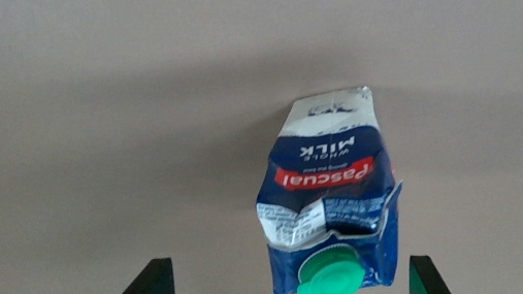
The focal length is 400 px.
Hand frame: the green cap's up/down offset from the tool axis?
down 1.9 centimetres
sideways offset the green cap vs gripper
right 1.8 centimetres
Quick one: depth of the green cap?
19.4 centimetres
